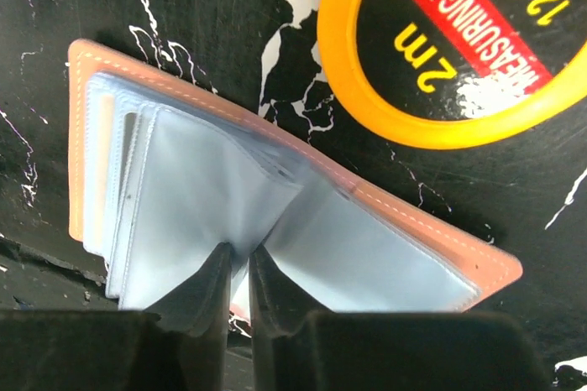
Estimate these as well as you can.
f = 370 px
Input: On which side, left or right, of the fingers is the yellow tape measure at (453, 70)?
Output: Right, that's it.
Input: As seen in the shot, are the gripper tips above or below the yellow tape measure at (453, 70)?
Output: The gripper tips appear below the yellow tape measure at (453, 70) in the shot.
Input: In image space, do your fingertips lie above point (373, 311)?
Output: Yes.
